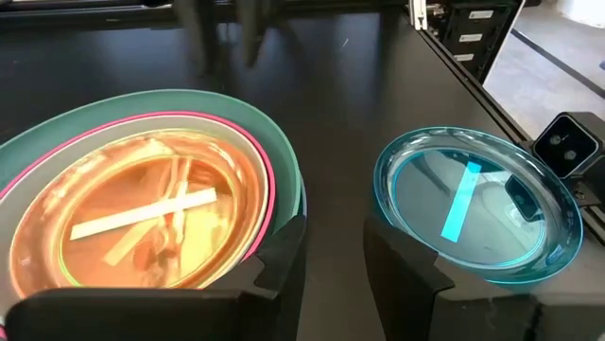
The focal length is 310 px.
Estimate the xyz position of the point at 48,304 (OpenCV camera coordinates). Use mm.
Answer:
(-30, 15, 35)

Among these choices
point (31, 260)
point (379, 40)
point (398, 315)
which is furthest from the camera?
point (379, 40)

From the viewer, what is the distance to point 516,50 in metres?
2.085

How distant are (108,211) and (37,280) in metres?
0.059

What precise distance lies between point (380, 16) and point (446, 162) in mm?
354

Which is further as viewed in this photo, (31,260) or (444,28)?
(444,28)

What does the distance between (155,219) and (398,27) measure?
1.537 ft

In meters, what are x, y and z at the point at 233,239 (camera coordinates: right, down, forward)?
(-0.049, 0.044, 0.208)

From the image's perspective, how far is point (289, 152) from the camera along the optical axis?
0.786ft

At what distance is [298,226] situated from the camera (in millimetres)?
93

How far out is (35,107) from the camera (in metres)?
0.353

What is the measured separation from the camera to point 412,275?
0.067 metres

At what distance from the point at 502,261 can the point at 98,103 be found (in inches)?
14.09

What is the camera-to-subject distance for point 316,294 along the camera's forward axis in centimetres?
21.2

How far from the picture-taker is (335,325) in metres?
0.198

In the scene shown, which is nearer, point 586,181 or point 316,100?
point 586,181

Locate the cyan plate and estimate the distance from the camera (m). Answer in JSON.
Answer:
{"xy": [473, 203], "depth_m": 0.261}

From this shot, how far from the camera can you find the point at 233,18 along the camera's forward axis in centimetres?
52.4
